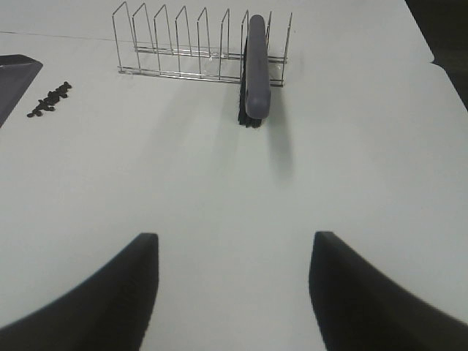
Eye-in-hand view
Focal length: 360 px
### Along the approach direction, how far must the gripper still advance to reach the brush at (x=257, y=70), in cm?
33.4 centimeters or so.

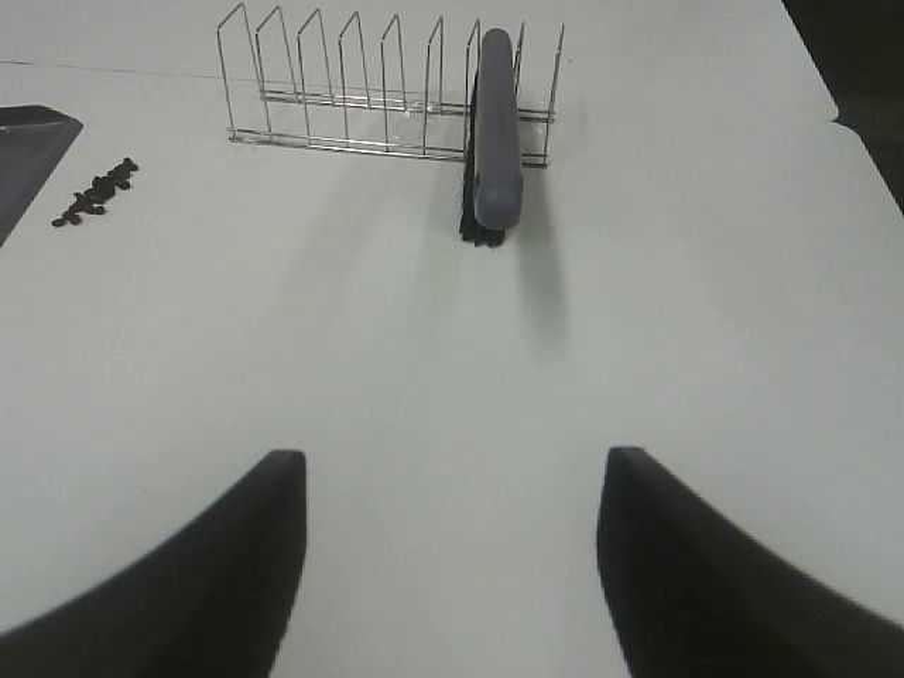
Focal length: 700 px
### Along the approach direction, how far must the gripper still advance to reach the brush at (x=493, y=127), in cm?
34.7 centimeters or so.

